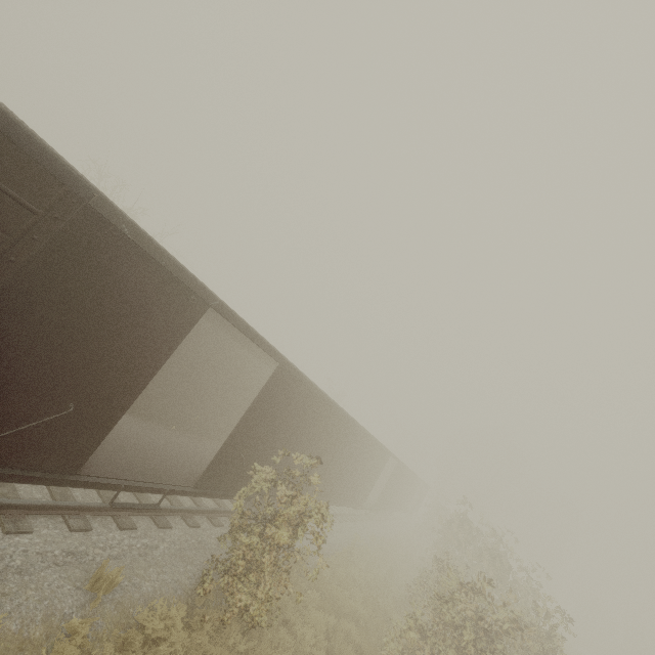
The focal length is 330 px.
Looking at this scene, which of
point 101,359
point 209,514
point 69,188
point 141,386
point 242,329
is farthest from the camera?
point 209,514

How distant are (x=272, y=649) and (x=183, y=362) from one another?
290 inches

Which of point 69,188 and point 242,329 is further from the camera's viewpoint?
point 242,329

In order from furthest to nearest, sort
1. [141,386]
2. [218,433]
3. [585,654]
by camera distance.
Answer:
[585,654] > [218,433] > [141,386]

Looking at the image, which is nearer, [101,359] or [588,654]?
[101,359]

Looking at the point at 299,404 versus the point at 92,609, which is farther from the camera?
the point at 299,404

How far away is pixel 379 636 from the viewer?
33.7 ft

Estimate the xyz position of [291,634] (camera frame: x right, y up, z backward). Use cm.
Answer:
(-84, -712, -761)

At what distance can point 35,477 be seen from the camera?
458 centimetres

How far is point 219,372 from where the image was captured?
1127 centimetres

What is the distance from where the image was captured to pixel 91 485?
17.4 feet

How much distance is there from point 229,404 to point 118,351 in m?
7.78

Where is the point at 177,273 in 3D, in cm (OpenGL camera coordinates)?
(-232, 83, -507)

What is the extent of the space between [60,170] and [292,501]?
6485 mm

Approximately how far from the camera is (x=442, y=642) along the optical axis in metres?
7.70

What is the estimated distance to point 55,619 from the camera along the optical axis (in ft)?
15.1

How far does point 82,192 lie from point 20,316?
1.65 meters

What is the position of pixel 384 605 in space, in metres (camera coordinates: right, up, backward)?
(2.01, -9.81, -11.56)

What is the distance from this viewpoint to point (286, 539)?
6320 millimetres

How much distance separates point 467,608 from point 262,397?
754cm
